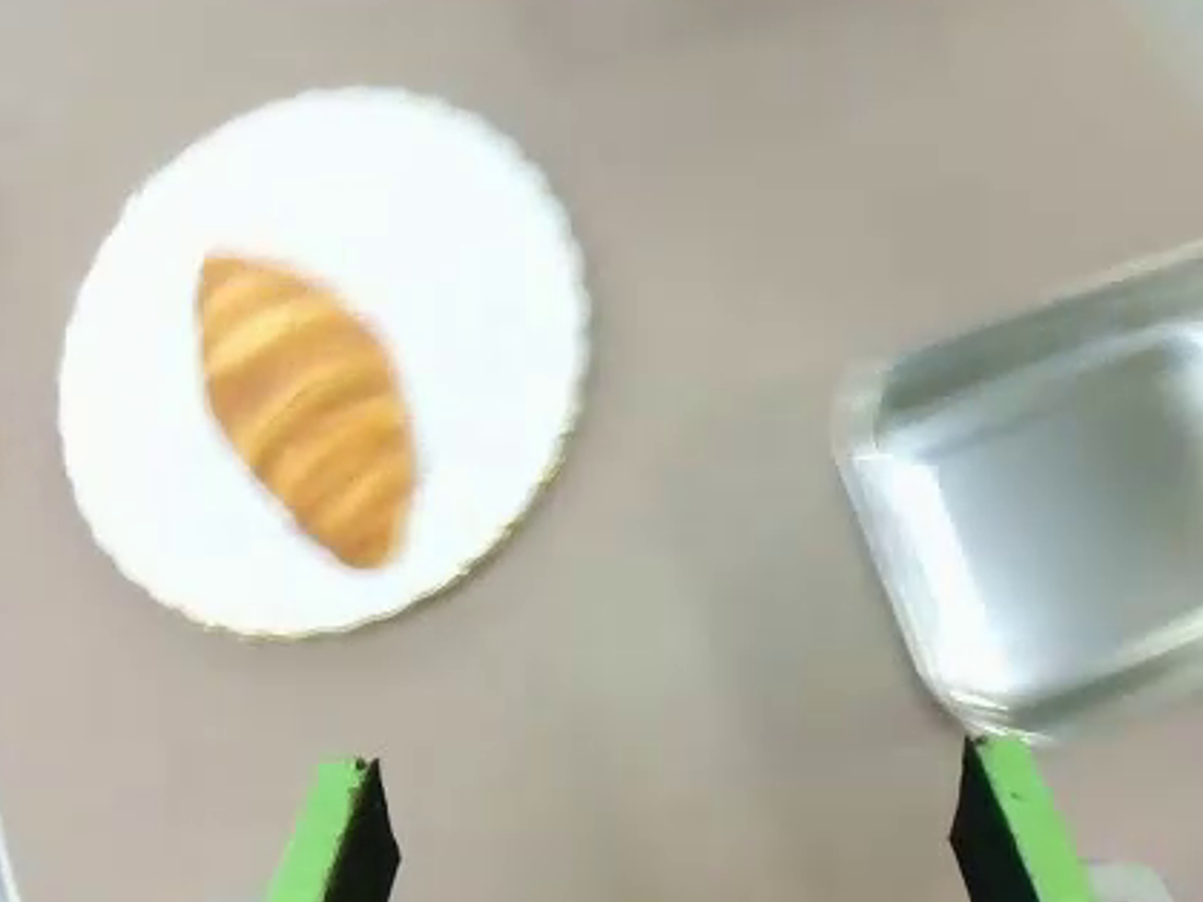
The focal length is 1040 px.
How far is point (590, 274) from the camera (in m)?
0.39
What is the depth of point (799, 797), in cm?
34.0
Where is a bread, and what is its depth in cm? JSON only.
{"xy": [305, 406], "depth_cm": 34.5}
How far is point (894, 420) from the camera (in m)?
0.35
